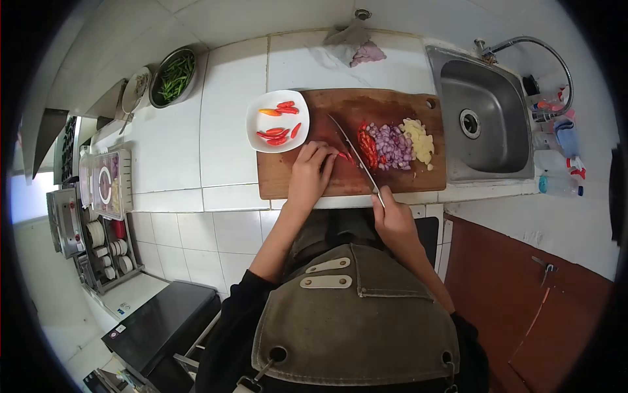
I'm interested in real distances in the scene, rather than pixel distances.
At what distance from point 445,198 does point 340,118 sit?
0.316m

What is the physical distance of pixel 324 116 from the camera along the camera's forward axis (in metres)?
0.382

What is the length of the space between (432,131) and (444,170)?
0.093 metres

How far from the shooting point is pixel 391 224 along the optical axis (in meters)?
0.326

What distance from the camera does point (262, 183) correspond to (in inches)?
16.02

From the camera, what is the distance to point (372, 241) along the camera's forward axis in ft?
1.341

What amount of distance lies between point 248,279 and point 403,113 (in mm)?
473

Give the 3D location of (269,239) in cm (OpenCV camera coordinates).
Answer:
(-9.2, 8.5, 36.7)

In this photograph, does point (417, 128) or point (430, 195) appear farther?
point (430, 195)

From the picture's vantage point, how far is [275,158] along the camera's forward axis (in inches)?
15.62

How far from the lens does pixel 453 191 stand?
41.7 cm

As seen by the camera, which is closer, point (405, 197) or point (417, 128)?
point (417, 128)

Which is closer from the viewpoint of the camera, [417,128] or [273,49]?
[417,128]

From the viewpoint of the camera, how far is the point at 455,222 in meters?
1.247

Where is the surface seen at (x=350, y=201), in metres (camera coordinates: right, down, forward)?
(0.075, 0.016, 0.461)

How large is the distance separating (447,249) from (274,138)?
158.4 cm

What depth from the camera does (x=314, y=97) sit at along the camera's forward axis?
0.376m

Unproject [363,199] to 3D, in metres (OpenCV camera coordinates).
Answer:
(0.105, 0.012, 0.464)

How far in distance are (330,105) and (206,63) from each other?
1.238 feet

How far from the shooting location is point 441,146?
1.261 ft

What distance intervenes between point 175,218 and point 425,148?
1.747 m
